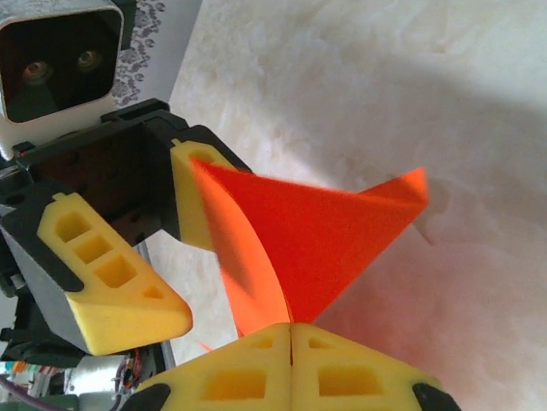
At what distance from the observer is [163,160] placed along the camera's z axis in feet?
0.582

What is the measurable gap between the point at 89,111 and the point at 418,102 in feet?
0.517

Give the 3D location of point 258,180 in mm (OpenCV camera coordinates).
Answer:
(-5, -8, 119)

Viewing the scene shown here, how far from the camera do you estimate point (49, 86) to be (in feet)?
0.460

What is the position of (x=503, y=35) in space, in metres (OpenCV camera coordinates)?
(0.099, -0.073, 0.158)

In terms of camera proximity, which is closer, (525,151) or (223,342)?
(525,151)

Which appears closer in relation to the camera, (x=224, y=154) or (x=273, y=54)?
(x=224, y=154)

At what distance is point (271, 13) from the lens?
0.357 metres

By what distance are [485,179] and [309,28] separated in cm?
19.7

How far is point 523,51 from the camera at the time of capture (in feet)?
0.491

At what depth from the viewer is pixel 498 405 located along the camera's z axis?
0.444 feet

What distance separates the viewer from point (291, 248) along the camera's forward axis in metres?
0.112

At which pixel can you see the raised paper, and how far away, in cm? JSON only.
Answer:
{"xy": [326, 245], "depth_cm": 11.5}

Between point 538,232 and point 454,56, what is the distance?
0.092m

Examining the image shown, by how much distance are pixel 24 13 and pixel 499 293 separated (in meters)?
0.186

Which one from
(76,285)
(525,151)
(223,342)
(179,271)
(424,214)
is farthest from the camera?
(179,271)

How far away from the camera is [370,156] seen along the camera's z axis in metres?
0.213

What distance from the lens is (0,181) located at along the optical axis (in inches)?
5.84
